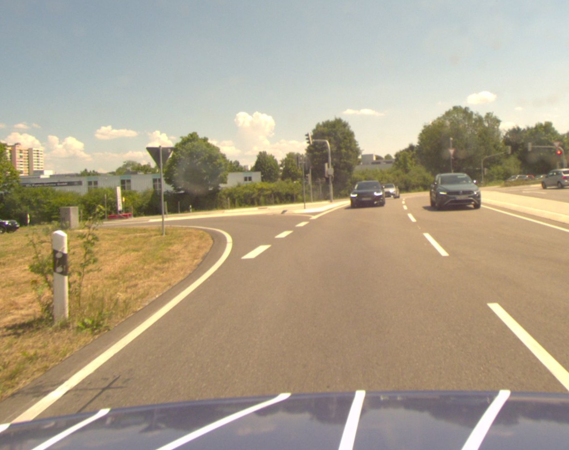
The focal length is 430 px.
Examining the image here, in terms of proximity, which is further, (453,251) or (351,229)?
(351,229)

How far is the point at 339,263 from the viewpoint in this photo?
824 cm

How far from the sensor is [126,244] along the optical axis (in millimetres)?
13998

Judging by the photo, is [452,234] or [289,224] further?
[289,224]

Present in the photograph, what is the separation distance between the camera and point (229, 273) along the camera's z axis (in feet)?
26.8

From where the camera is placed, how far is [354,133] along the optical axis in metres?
70.5

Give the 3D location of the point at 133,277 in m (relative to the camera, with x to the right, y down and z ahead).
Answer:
(-2.58, 0.90, 8.51)

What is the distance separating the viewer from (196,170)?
62465 millimetres

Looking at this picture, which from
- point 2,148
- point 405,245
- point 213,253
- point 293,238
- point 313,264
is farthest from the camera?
point 2,148

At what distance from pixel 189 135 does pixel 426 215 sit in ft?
179

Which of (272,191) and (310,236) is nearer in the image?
(310,236)

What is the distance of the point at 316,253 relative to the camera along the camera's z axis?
373 inches

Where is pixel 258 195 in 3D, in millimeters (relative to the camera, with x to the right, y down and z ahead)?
(-3088, -4619, 66456)

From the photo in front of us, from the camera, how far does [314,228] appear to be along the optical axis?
1444 centimetres

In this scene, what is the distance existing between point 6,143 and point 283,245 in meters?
64.6

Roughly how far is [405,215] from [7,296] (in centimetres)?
1343

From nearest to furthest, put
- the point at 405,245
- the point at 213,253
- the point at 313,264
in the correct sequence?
the point at 313,264 < the point at 405,245 < the point at 213,253

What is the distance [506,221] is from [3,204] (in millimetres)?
65290

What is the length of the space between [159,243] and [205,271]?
569 cm

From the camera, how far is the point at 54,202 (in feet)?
203

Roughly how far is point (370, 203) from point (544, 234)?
1335 cm

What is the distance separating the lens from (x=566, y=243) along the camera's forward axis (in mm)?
8672

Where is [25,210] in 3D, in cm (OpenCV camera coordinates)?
(-3197, -231, 6194)
